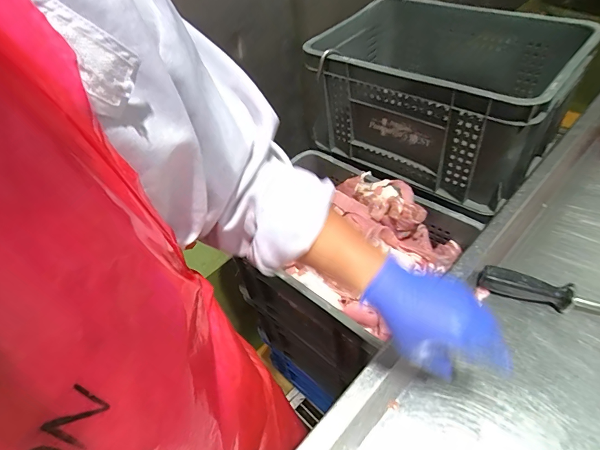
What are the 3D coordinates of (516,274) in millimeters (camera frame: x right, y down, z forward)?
(315, 72, 532)

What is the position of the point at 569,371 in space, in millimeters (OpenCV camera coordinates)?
(353, 193, 472)

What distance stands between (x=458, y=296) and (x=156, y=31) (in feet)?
1.157

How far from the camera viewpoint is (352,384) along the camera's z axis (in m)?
0.462

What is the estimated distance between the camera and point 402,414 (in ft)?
1.497

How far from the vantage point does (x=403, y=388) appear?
1.548ft

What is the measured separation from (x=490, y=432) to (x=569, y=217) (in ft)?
1.397

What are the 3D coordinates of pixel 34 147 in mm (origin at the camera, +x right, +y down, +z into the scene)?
(-118, -34, 171)

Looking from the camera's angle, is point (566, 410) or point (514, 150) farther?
point (514, 150)

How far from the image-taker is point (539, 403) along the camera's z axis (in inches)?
17.59

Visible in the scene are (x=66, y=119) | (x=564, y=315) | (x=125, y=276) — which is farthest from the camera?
(x=564, y=315)

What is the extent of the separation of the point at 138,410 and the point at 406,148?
0.755 meters

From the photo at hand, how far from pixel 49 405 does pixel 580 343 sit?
1.974ft

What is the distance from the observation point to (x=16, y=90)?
0.164 metres

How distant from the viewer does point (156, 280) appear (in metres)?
0.228

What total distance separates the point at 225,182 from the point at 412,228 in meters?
0.493

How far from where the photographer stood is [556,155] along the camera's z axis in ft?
2.532

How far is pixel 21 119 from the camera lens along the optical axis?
0.166 metres

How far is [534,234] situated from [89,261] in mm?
675

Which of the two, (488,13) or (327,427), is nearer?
(327,427)

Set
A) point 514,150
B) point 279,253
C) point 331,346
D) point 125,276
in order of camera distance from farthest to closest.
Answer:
point 331,346
point 514,150
point 279,253
point 125,276

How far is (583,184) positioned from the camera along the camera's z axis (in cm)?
69.6

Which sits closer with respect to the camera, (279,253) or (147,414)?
(147,414)
